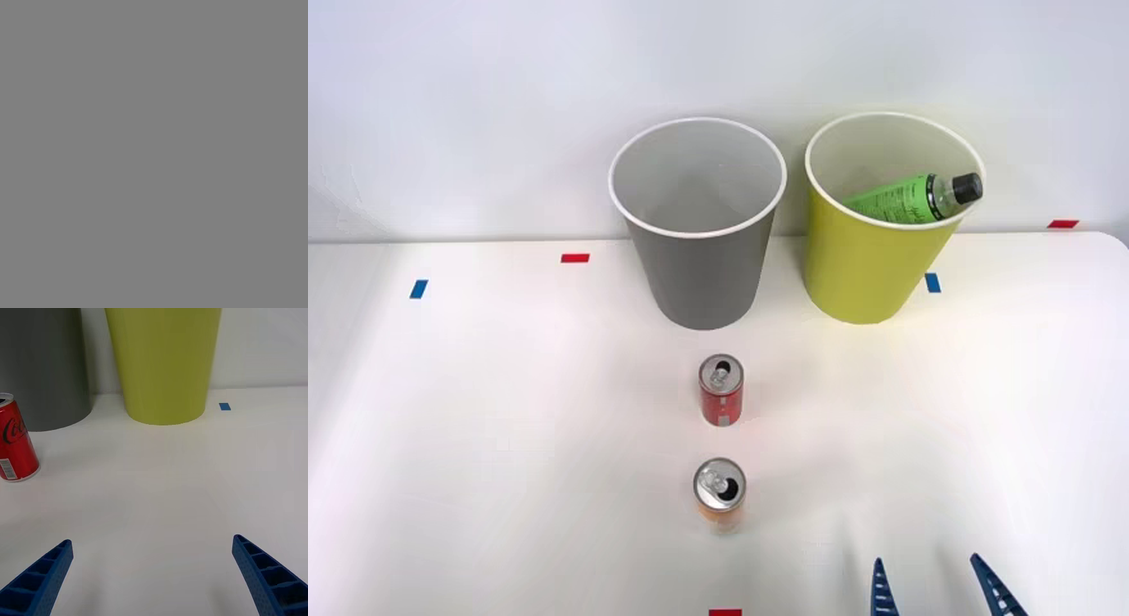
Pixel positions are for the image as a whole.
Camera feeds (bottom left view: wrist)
What's the distance to the gray bin at x=42, y=350 from the camera position?
~38.4 centimetres.
I'd like to know which is nearer the camera: the light green bin at x=164, y=343 or the red can at x=16, y=438.
The red can.
Could you estimate how far the spot at x=102, y=567 is from the camera?
~22.5 centimetres.
Quick one: depth of the spot at x=17, y=491?
~32.0 centimetres.
